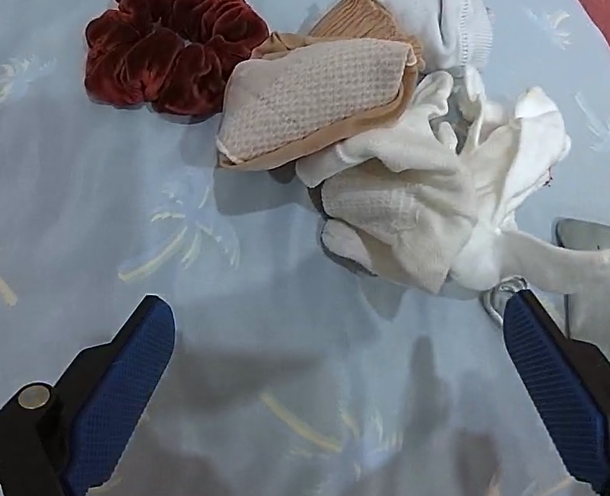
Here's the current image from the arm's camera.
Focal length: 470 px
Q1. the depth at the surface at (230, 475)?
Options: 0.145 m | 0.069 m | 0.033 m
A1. 0.145 m

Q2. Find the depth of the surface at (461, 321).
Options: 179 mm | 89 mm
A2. 179 mm

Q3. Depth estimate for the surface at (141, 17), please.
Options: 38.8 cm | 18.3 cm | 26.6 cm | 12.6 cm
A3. 18.3 cm

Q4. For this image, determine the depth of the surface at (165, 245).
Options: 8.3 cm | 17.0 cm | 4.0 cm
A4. 17.0 cm

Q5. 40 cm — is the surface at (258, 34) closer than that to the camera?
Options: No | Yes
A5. Yes

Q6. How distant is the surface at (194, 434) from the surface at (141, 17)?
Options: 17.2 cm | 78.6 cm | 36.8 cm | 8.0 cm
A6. 17.2 cm

